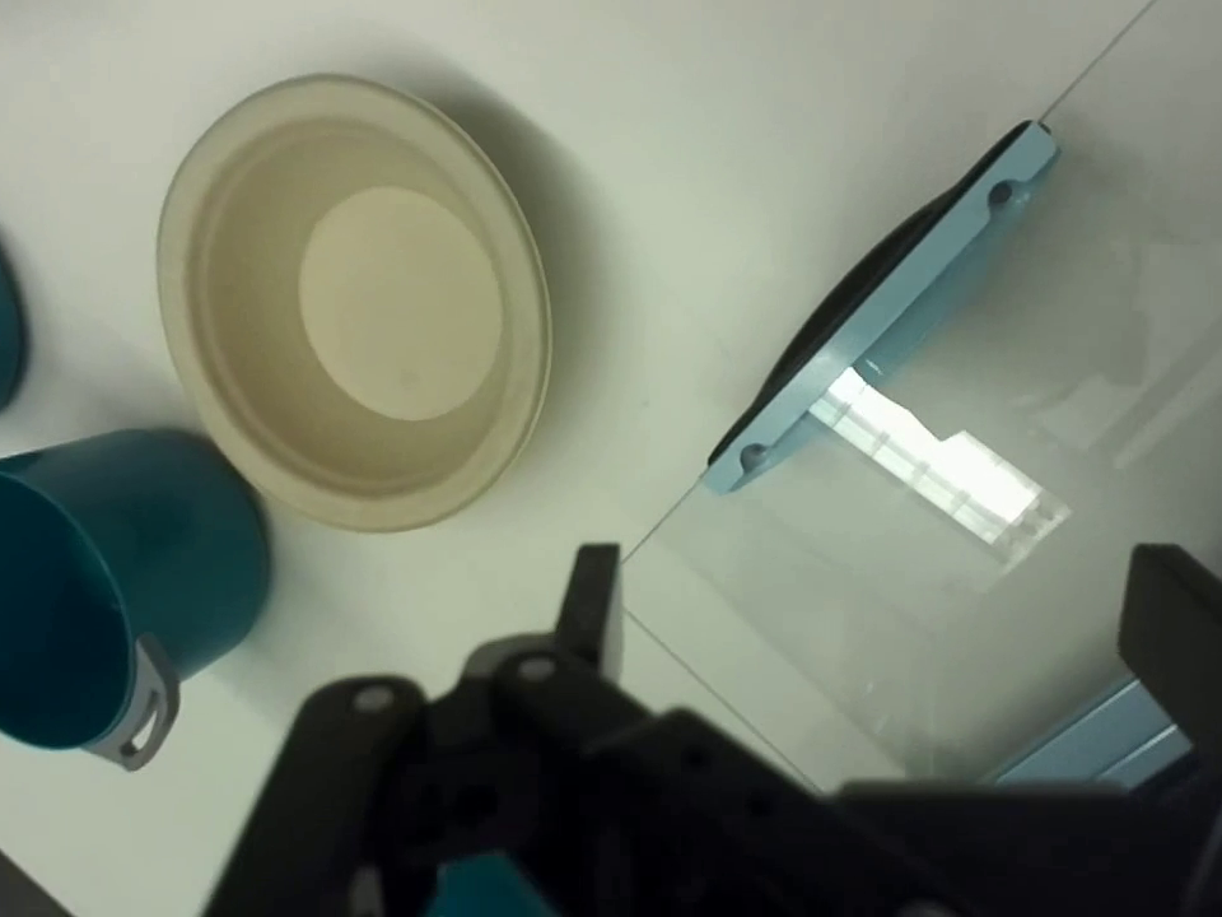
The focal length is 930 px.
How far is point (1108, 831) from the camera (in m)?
0.09
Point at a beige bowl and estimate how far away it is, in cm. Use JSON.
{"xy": [358, 306], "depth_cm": 36.6}
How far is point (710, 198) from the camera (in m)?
0.31
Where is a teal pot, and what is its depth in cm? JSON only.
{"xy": [57, 586], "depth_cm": 41.9}
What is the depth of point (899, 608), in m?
0.33
